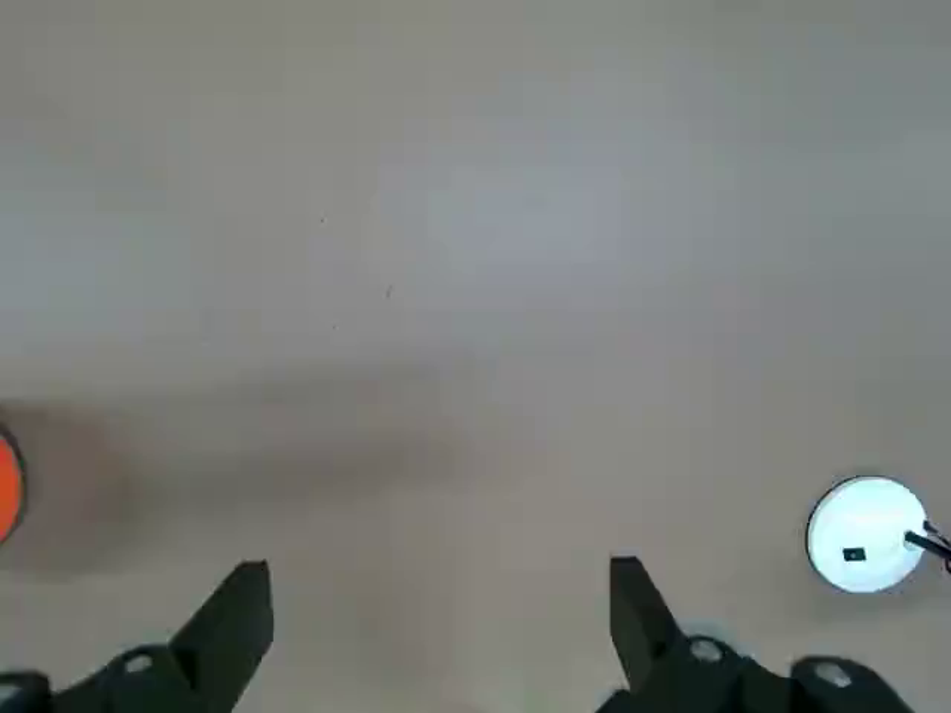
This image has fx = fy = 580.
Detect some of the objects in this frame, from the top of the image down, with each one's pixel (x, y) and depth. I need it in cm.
orange round object: [12, 492], 58.5 cm
white round device: [856, 532], 65.6 cm

